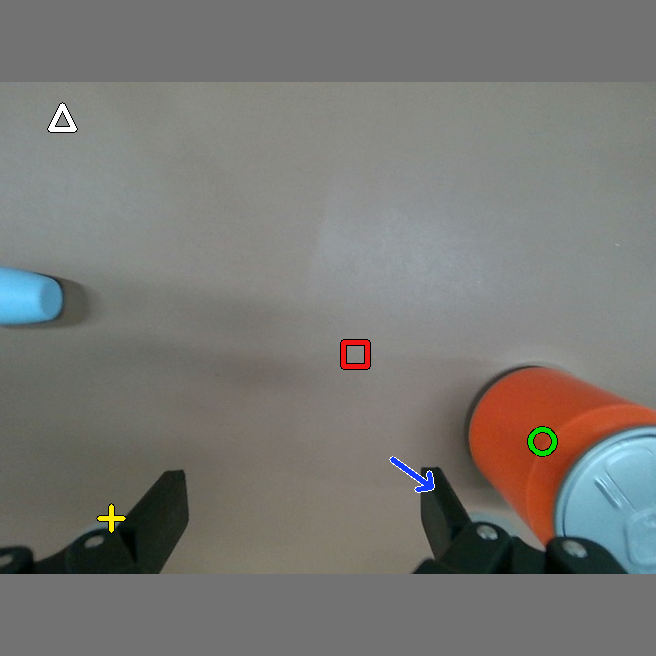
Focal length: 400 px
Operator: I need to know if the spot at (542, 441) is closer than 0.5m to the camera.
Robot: Yes
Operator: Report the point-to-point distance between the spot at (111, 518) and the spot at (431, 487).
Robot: 0.590m
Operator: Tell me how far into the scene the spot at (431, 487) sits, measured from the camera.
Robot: 0.137m
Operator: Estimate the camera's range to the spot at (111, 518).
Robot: 0.562m
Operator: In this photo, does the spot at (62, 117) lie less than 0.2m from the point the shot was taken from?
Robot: No
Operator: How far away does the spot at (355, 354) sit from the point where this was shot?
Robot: 0.539m
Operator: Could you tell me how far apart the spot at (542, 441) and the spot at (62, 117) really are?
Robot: 0.672m
